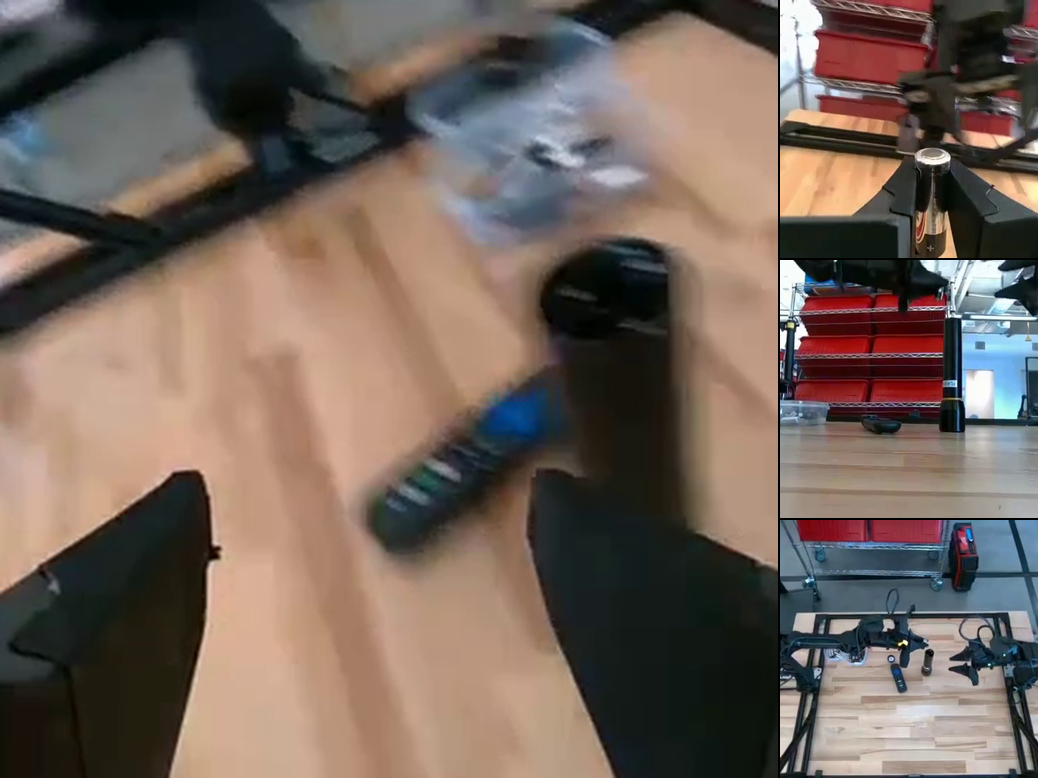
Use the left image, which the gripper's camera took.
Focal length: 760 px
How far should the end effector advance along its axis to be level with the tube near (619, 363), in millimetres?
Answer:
63
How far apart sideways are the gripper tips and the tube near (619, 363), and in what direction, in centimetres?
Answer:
5.9 to the right
